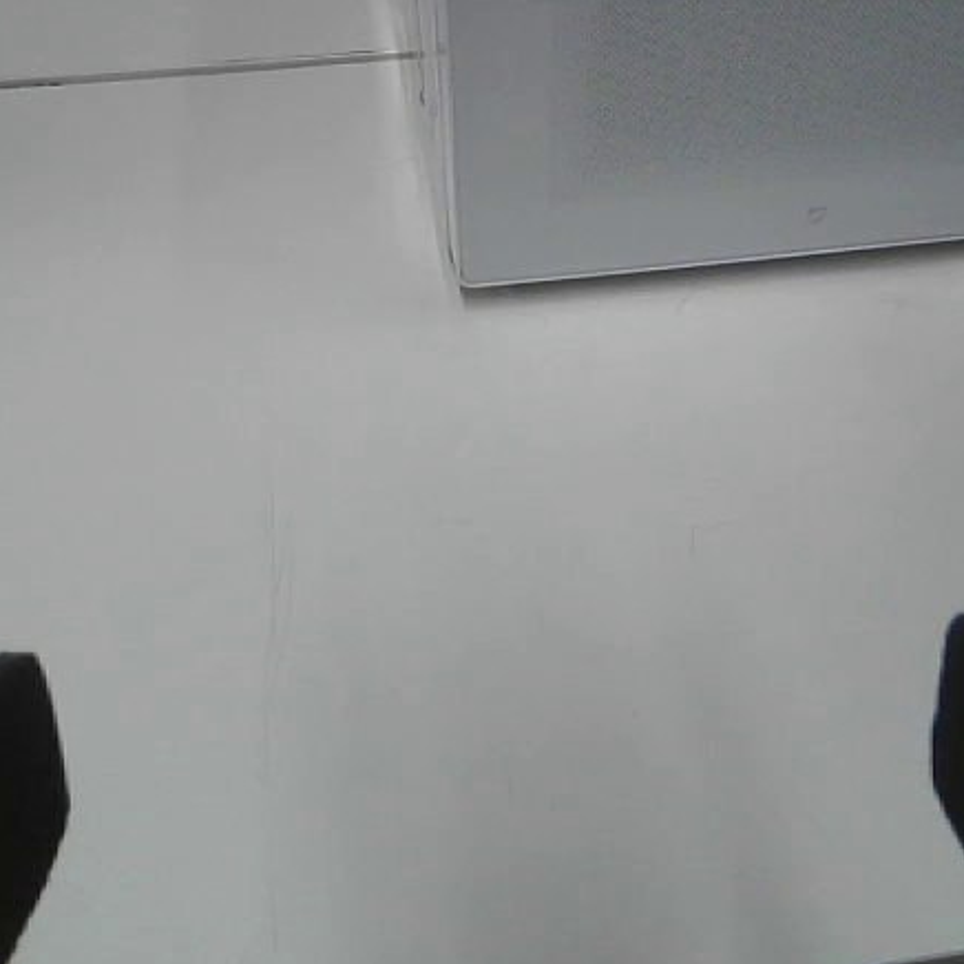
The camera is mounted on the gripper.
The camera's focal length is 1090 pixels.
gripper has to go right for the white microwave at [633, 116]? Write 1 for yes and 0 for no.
1
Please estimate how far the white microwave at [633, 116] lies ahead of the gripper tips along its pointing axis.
36.5 cm
